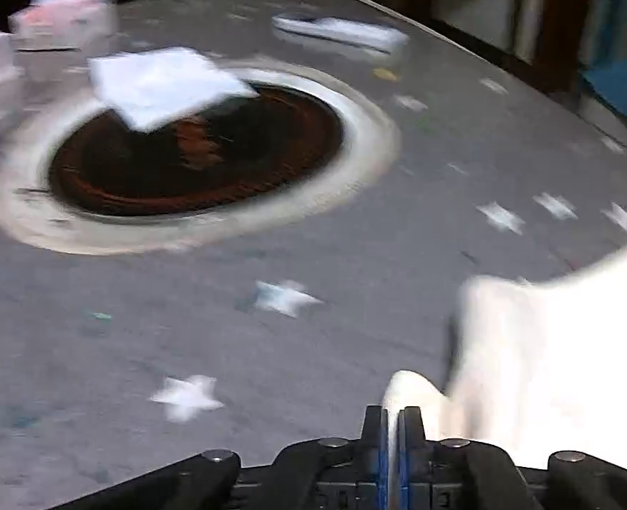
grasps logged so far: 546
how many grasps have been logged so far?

546 grasps have been logged so far.

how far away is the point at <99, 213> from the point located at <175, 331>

4.8 inches

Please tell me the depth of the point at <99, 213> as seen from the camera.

12.2 inches

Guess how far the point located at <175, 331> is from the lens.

9.0 inches

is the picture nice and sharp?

no, it's rather soft and blurry.

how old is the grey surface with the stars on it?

the photo doesn't show how old it is, so i can't tell.

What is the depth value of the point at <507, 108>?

17.5 inches

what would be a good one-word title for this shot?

stars

